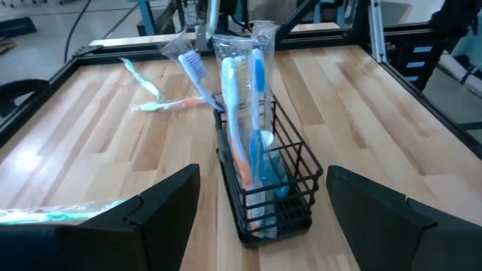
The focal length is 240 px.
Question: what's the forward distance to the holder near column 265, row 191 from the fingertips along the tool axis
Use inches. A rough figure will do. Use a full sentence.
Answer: The remaining forward travel before the fingers are even with the holder near column 265, row 191 is 3 inches.

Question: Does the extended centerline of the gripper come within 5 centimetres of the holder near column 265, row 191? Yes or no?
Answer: No

